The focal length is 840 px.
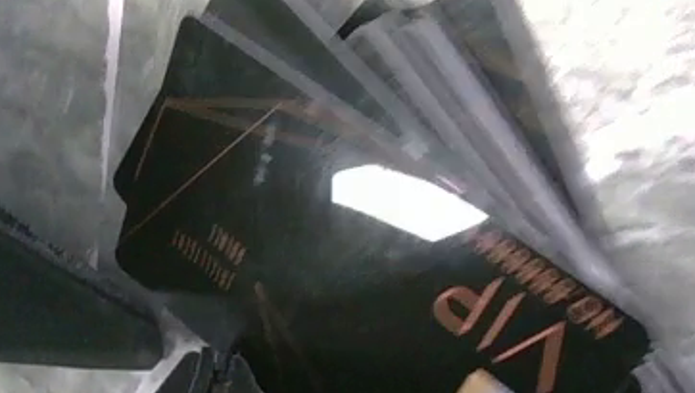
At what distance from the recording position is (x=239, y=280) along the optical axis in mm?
142

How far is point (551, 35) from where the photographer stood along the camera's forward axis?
120 mm

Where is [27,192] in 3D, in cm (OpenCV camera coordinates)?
(-7.2, -0.1, 18.2)

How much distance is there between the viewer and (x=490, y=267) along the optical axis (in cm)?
12.0

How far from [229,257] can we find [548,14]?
0.063m

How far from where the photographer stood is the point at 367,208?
0.127 m

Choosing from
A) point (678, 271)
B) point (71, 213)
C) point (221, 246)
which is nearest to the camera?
point (678, 271)

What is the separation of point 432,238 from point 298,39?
0.037 m

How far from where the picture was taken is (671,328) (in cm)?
11.9

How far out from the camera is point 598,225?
4.79 inches

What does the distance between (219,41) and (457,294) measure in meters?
0.055

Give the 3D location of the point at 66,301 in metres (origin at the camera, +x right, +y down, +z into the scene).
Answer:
(-0.056, 0.021, 0.160)

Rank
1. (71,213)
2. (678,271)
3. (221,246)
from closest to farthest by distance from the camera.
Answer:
(678,271)
(221,246)
(71,213)

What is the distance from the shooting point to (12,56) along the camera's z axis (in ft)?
0.575

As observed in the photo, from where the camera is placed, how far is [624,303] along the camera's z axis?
0.382ft

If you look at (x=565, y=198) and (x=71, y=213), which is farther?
(x=71, y=213)

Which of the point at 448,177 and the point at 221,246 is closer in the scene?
the point at 448,177

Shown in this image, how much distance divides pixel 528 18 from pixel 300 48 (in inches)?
1.31

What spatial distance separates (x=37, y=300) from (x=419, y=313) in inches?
3.19

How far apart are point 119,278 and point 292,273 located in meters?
0.054

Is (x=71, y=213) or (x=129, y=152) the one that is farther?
(x=71, y=213)

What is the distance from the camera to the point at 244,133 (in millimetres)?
136

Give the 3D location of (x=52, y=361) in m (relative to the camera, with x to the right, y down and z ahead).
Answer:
(-0.063, 0.035, 0.170)
